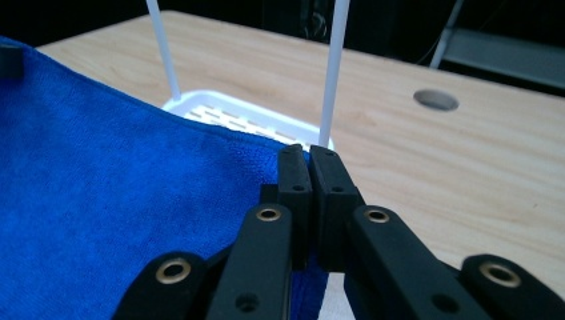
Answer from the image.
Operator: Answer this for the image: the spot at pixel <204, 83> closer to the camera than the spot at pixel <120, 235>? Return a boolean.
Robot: false
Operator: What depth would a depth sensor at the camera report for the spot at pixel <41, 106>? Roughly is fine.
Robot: 204mm
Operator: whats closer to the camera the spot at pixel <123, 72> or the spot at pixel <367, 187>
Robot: the spot at pixel <367, 187>
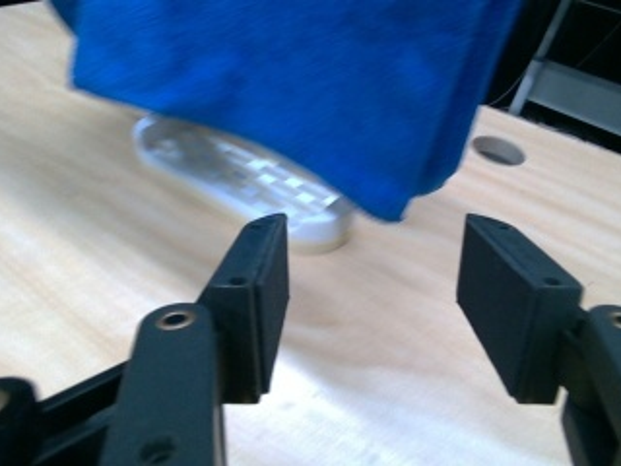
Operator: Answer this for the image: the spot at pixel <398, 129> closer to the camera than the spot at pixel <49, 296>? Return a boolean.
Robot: true
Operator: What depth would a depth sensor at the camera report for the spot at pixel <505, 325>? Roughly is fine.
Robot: 81mm
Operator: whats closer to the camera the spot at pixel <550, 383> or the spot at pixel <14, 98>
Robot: the spot at pixel <550, 383>
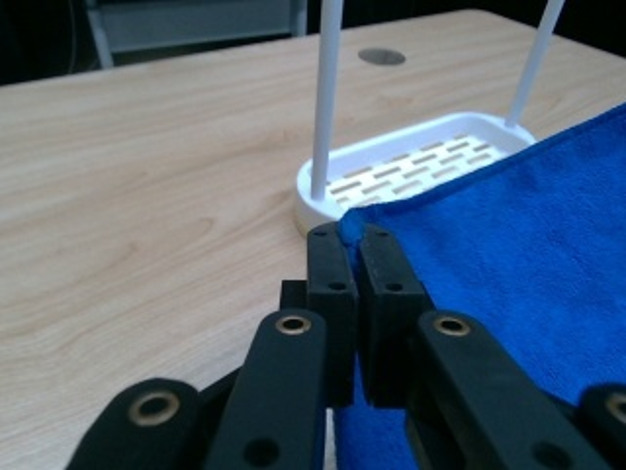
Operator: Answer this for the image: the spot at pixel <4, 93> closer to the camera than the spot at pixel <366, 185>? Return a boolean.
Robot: false
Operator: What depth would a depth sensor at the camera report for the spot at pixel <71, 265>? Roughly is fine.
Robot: 207mm
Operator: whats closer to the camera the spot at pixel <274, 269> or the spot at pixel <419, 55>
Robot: the spot at pixel <274, 269>
